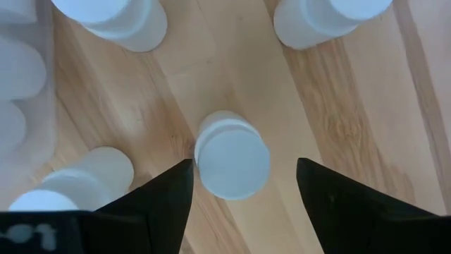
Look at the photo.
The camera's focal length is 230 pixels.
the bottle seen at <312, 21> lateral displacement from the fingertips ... 1.4 inches to the right
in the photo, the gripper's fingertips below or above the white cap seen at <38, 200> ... above
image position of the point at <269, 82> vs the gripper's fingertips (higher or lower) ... higher
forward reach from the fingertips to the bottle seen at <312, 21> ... 1.4 inches
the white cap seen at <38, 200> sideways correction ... 3.9 inches to the left
